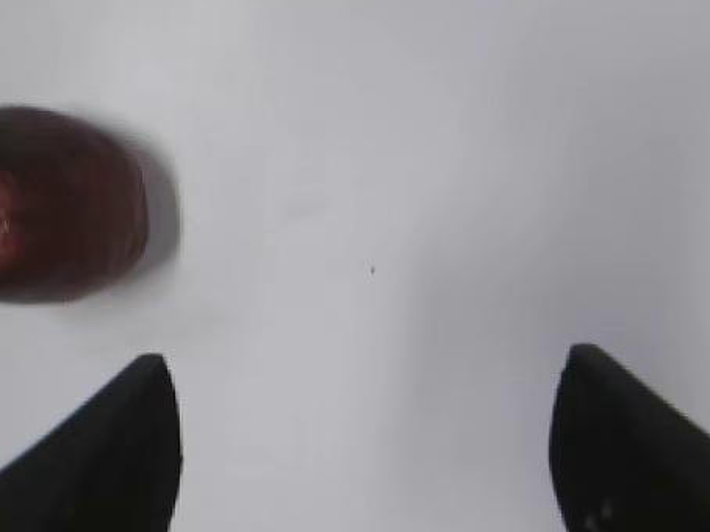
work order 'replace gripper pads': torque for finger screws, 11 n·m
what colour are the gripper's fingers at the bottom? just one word black
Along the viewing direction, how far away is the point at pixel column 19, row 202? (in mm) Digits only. 247
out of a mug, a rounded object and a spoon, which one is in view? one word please object
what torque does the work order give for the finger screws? 11 n·m
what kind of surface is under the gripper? it's a plain, smooth, pale surface with a tiny dark speck on it.
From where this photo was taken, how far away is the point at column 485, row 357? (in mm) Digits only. 316
